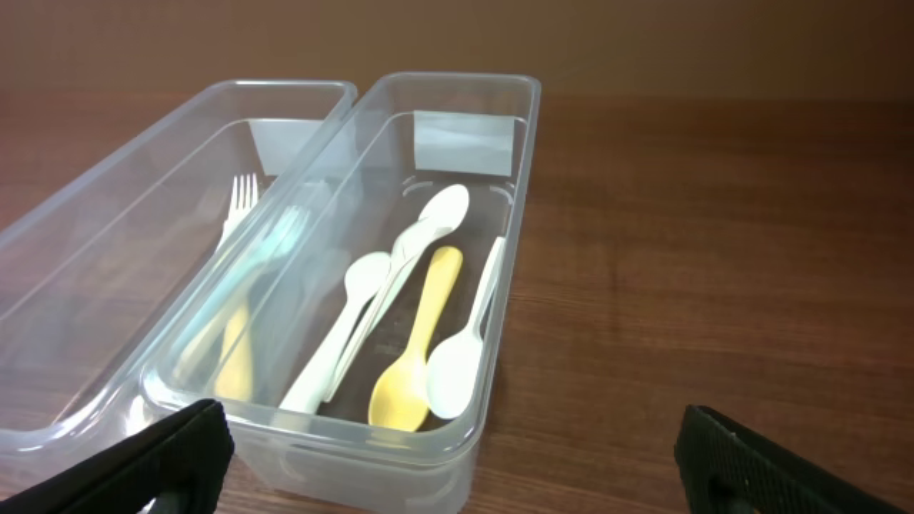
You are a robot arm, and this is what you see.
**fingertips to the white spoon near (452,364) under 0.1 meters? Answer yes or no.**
no

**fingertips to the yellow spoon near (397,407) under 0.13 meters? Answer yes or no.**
no

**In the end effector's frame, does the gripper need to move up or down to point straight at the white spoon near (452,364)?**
down

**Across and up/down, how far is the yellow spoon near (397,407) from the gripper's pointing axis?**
0.031 meters left, 0.109 meters down

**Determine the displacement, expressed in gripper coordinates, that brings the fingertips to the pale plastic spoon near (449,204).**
0.005 meters left, 0.050 meters down, 0.293 meters forward

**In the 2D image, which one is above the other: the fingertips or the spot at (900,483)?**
the fingertips

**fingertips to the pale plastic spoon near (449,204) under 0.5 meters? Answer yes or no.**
yes

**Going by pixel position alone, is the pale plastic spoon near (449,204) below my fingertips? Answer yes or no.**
no

